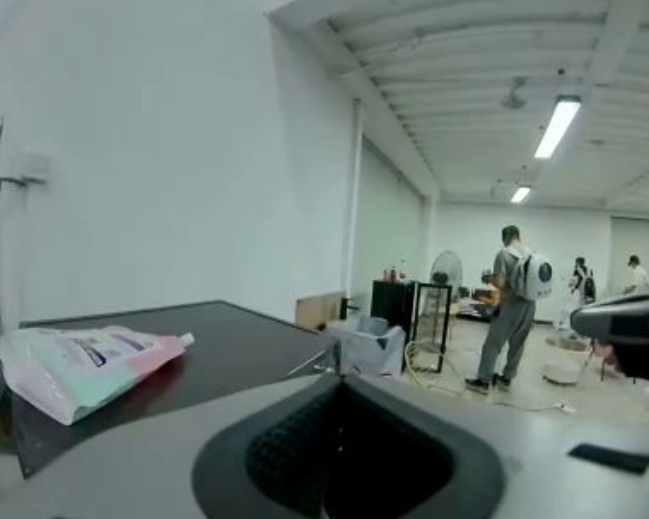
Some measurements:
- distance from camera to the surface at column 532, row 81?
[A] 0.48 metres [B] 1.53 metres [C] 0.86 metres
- B
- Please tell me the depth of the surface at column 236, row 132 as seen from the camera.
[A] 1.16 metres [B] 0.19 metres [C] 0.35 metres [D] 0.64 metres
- A
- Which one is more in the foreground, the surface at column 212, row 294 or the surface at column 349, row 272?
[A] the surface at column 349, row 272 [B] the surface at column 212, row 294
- B
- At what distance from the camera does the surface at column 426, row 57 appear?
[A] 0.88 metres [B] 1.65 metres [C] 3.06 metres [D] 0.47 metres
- B
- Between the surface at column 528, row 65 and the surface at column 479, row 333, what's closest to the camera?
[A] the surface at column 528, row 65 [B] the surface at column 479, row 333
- A
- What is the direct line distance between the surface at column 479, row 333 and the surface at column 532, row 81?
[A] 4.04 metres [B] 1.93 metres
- A
